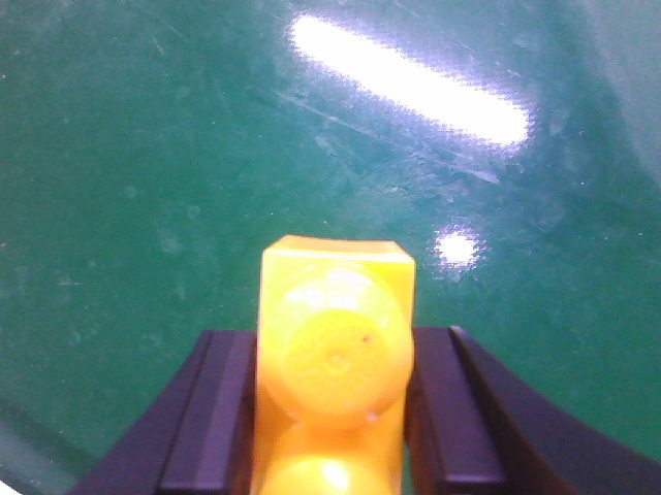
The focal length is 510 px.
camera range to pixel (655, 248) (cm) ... 31.3
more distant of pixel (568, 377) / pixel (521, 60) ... pixel (521, 60)
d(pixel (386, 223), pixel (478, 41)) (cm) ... 14.7
